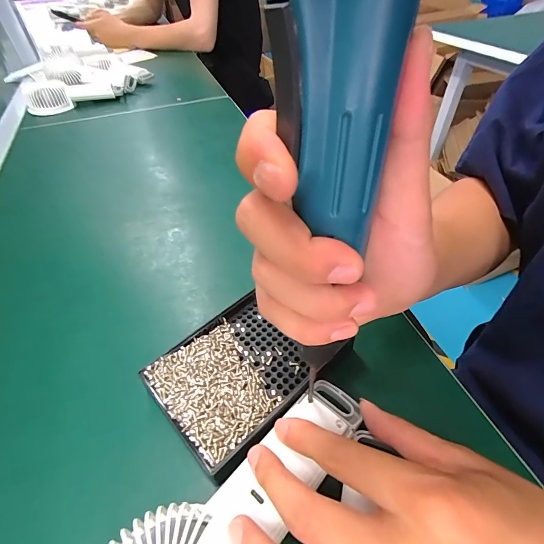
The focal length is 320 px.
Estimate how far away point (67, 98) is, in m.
0.63
